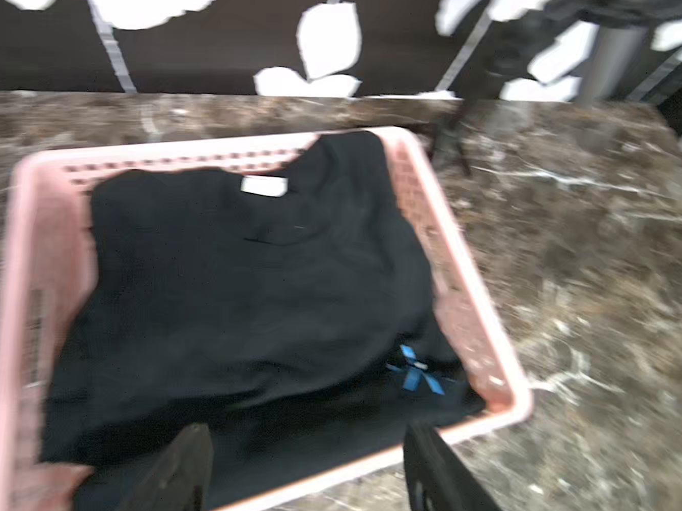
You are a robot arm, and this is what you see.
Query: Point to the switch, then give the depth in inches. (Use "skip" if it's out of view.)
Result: skip
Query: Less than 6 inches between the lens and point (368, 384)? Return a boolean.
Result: false
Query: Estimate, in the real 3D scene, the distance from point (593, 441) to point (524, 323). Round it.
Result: 4 inches
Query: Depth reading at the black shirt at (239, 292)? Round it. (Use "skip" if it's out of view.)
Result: 11 inches
